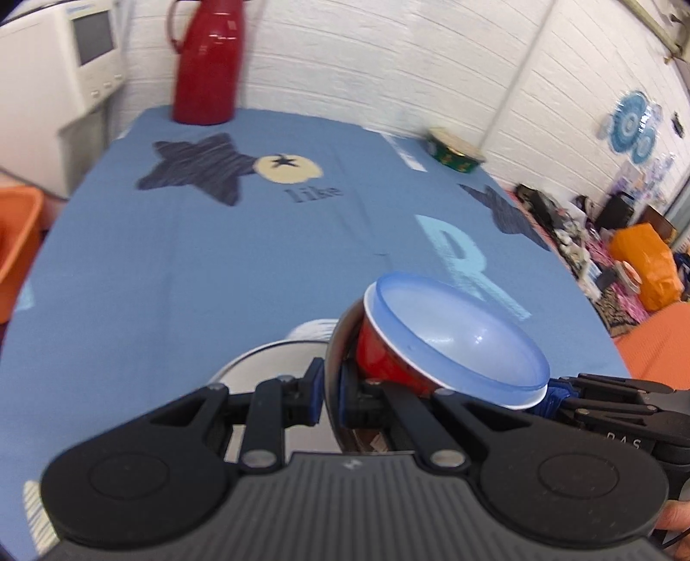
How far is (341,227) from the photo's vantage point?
0.403m

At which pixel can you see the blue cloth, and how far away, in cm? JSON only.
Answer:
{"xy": [173, 268], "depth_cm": 27.7}

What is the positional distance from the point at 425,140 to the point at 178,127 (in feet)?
2.014

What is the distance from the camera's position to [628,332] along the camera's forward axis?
2.295 feet

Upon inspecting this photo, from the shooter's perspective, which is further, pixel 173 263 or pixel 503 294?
pixel 503 294

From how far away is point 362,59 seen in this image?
0.587 m

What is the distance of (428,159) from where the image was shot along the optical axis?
0.693 m

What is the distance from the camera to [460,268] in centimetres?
42.8

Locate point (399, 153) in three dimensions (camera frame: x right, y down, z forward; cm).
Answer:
(9.4, -29.2, 65.7)

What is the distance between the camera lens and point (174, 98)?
0.464 meters

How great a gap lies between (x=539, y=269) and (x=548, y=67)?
0.658 meters

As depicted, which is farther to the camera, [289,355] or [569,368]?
[569,368]

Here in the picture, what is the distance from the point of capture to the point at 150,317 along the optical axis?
0.775ft

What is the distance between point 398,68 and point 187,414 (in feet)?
2.570

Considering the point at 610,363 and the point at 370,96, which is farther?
the point at 370,96

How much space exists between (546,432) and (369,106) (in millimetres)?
780

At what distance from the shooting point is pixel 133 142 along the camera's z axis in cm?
40.3

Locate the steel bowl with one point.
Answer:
[334, 341]

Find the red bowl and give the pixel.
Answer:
(384,354)

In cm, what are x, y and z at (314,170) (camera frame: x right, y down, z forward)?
(-6.7, -18.6, 48.6)
